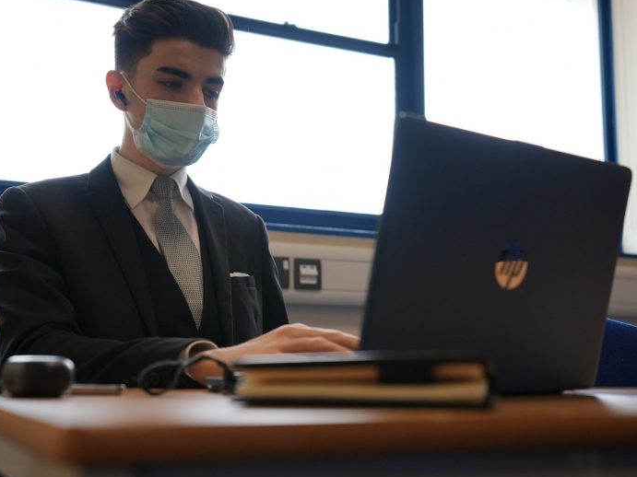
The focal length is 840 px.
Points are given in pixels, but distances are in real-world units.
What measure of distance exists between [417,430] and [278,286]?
143 cm

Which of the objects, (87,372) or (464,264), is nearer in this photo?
(464,264)

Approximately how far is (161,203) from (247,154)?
1033 millimetres

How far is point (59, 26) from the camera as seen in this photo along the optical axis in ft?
8.42

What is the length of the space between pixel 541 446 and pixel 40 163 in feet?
7.03

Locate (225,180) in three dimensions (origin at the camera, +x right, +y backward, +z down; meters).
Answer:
(-0.31, -2.80, -0.19)

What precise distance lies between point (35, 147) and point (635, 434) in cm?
217

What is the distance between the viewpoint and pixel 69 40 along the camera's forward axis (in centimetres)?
258

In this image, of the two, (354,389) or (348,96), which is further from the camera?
(348,96)

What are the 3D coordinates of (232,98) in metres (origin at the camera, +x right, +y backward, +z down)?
(-0.29, -2.85, -0.48)

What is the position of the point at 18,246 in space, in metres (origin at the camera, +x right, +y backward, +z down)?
(-0.57, -1.58, 0.01)

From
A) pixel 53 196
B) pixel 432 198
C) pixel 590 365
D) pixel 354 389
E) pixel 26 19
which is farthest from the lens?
pixel 26 19

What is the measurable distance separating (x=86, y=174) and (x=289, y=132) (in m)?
1.19

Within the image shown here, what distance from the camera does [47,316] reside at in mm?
1469

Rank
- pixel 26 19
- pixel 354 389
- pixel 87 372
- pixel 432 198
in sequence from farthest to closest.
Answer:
pixel 26 19
pixel 87 372
pixel 432 198
pixel 354 389

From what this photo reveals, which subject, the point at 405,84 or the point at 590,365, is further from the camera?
the point at 405,84

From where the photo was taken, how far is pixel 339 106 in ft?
9.99

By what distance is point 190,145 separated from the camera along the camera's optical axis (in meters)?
1.91

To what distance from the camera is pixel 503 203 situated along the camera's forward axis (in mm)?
886

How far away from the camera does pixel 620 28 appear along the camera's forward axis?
3.64 metres

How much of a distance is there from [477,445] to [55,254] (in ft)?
3.96

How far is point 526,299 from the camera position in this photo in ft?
2.98

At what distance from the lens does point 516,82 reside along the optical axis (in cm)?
347
